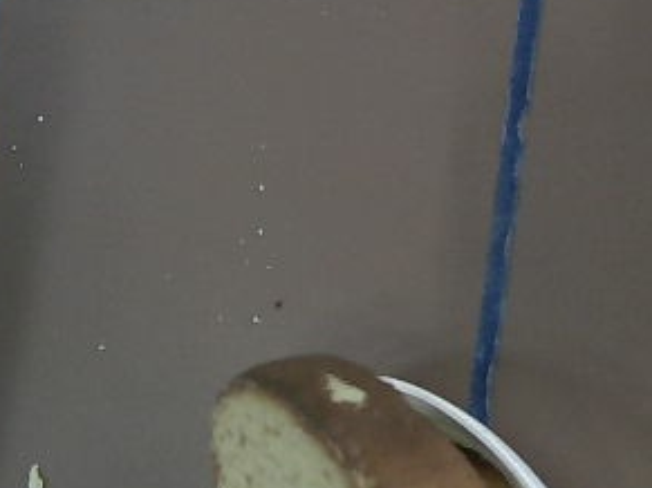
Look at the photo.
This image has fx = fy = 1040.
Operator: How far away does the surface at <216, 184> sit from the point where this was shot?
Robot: 18.8 in.
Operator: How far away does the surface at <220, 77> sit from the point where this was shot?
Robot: 18.7 in.
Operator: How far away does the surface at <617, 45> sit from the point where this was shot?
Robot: 12.8 in.
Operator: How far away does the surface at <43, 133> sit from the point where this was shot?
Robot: 23.3 in.
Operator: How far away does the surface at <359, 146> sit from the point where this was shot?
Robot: 16.2 in.
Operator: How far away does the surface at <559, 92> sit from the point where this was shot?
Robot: 13.5 in.
